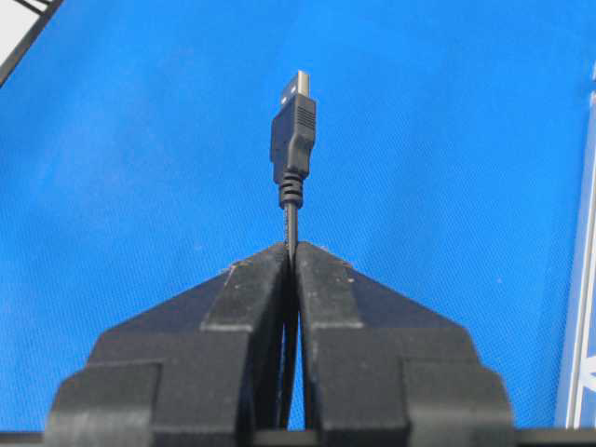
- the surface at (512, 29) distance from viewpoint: 303 mm.
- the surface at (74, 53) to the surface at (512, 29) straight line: 212 mm.
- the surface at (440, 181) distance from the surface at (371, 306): 170 mm.
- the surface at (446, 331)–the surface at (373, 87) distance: 206 mm.
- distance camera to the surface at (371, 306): 104 mm.
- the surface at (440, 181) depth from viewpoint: 263 mm.
